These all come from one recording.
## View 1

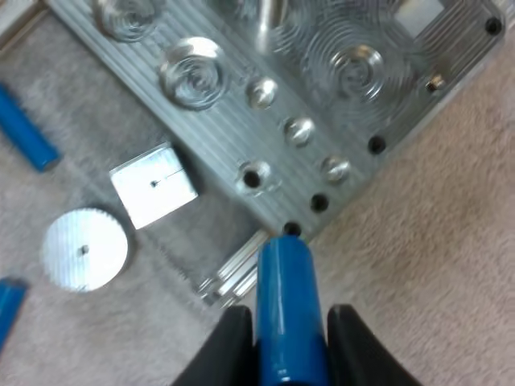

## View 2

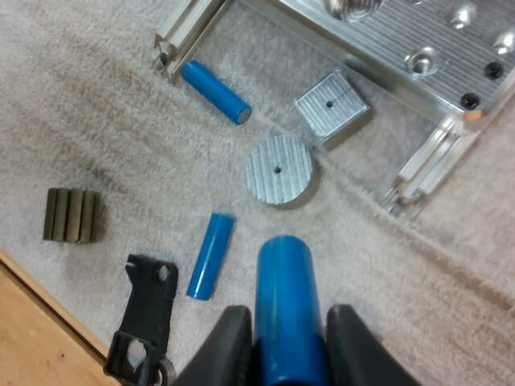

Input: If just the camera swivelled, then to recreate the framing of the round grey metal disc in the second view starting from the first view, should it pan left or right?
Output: left
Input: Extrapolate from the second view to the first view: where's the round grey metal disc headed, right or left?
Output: left
